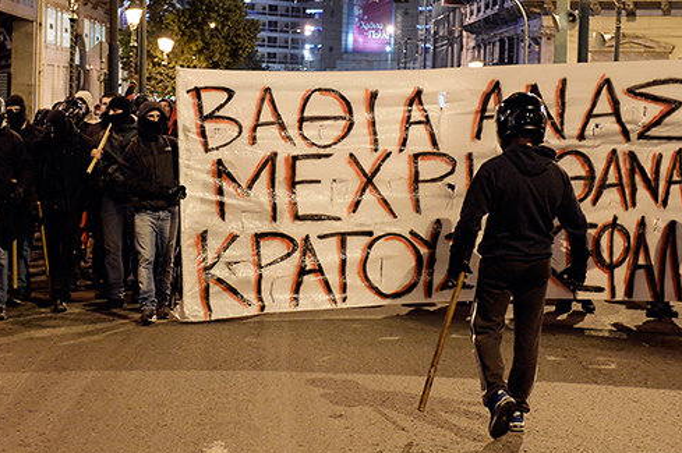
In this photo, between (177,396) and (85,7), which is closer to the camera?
(177,396)

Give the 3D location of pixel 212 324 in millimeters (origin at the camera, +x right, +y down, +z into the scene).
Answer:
(-1093, 832, 9884)

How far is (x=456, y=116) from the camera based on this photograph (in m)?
9.50

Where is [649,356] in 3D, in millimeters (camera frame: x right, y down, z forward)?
(2367, 996, 8904)

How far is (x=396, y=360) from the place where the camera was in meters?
8.45

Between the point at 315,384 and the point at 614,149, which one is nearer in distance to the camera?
the point at 315,384

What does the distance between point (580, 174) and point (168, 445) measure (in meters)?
4.82

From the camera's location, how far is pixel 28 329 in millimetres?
9819

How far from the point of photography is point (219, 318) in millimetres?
9729

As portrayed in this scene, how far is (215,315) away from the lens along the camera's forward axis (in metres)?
9.68

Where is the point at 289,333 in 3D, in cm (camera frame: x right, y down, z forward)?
(-42, 88, 952)

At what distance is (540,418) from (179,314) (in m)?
3.99

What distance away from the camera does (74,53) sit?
20.5 meters

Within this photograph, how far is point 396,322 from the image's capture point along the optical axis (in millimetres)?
10384

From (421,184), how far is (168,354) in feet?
8.16

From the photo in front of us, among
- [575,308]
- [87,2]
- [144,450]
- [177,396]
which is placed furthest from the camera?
[87,2]

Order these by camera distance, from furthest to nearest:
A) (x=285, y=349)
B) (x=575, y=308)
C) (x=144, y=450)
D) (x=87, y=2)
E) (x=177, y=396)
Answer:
(x=87, y=2)
(x=575, y=308)
(x=285, y=349)
(x=177, y=396)
(x=144, y=450)

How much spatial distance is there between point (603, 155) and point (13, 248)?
6.00 metres

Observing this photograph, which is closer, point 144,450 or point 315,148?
point 144,450

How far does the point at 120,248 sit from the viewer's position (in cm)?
1093

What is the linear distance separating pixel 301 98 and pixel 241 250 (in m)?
1.35

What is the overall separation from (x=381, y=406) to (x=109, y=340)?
313 cm

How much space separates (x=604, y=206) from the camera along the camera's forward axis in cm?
943
